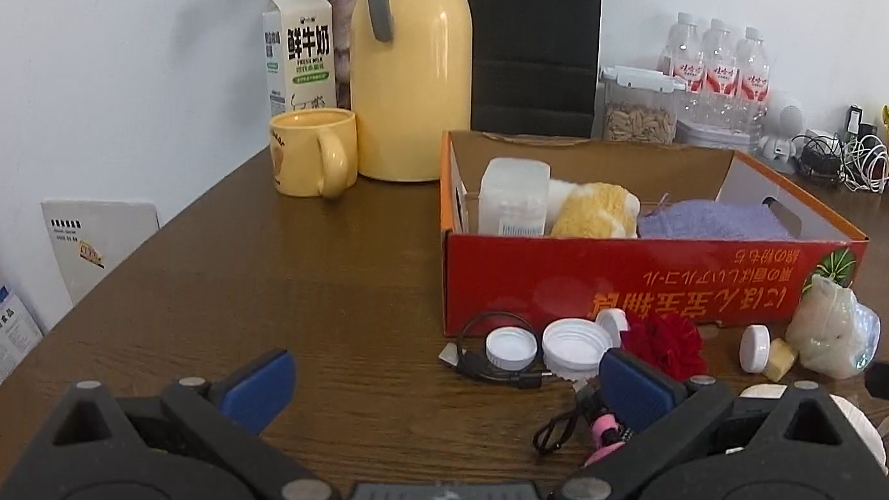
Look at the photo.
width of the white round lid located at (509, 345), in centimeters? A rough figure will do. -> 3
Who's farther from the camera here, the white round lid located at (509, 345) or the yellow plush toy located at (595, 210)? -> yellow plush toy
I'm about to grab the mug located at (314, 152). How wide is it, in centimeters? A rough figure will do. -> 9
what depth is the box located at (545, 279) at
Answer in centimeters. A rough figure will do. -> 26
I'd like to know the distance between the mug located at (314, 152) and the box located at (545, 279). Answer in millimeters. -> 289
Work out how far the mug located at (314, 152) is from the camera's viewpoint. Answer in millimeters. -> 457
